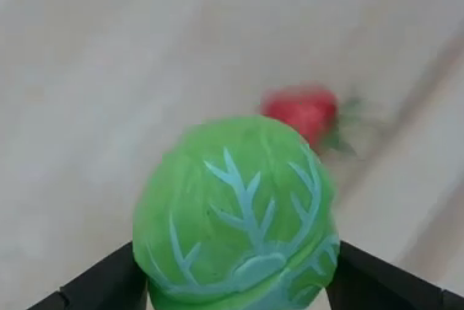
How far is the round green veined ball from the end of the gripper fingers? A rough figure will do. Roughly 3 centimetres
